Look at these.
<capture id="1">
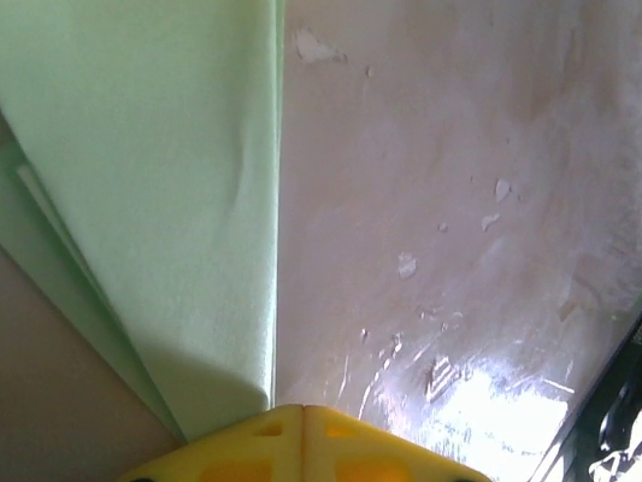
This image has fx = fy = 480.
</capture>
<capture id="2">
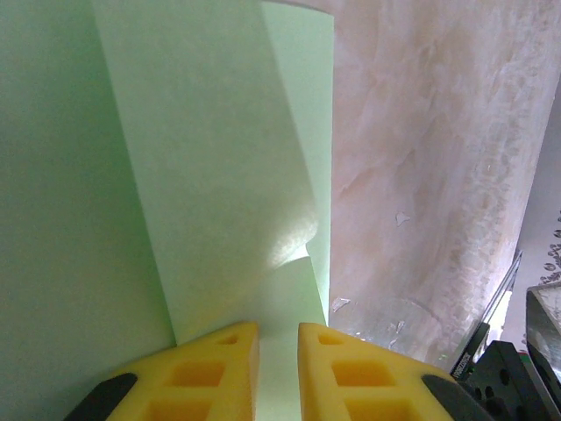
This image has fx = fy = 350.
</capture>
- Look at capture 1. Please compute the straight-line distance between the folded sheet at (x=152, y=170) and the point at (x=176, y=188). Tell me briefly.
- Looks like 0.4 centimetres.
